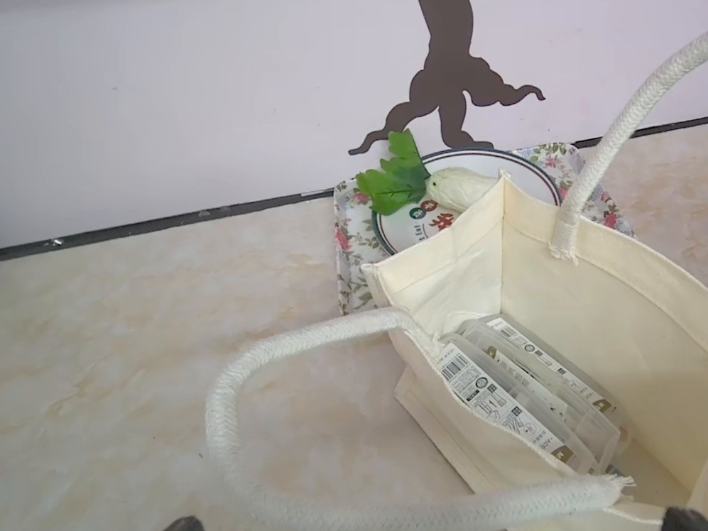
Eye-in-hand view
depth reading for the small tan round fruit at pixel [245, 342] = can't see any small tan round fruit
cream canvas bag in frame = yes
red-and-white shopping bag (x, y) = not visible
